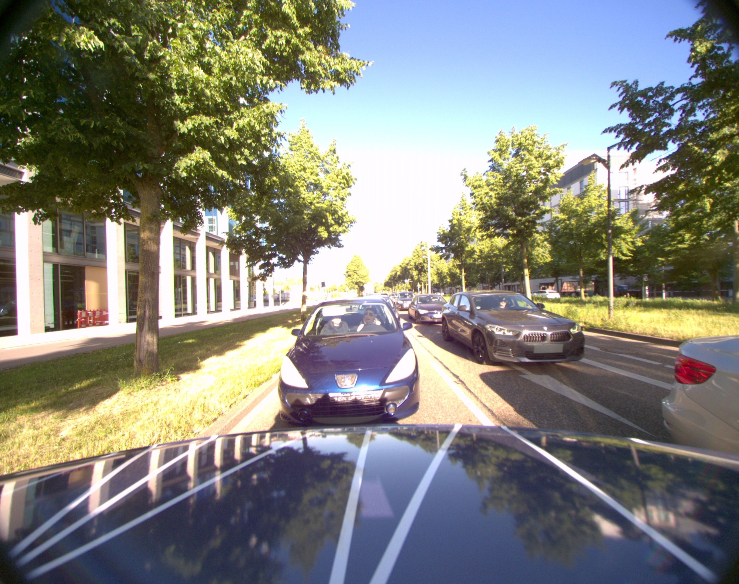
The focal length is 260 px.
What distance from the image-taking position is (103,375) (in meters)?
5.69

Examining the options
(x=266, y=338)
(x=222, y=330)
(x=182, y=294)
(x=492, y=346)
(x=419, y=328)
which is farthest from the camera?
(x=182, y=294)

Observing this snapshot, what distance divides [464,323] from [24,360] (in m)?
12.2

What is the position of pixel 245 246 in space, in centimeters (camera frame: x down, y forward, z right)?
(-243, 1306, -629)

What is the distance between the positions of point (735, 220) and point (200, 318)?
33621mm

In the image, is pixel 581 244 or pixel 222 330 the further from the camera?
pixel 581 244

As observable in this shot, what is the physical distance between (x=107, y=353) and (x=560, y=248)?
33552mm

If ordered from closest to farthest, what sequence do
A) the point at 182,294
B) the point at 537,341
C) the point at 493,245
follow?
the point at 537,341 < the point at 182,294 < the point at 493,245

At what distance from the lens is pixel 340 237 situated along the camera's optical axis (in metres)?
14.5

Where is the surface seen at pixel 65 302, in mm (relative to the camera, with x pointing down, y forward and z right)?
(392, 13903, -16386)

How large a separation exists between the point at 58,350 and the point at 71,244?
9.97m

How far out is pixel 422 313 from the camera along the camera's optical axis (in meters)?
11.9

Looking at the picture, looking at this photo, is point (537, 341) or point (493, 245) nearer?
point (537, 341)

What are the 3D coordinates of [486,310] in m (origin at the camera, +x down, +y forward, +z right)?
(0.46, 7.78, 3.46)

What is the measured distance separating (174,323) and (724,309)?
30155mm

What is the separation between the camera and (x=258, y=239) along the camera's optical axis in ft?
45.7

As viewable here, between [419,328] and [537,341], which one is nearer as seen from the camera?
[537,341]

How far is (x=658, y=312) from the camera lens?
12932mm

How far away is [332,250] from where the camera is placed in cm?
1711

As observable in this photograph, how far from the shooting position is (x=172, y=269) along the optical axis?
61.8 ft

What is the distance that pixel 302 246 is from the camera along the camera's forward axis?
1548cm

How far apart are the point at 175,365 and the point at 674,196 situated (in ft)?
45.7

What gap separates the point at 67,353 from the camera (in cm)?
817
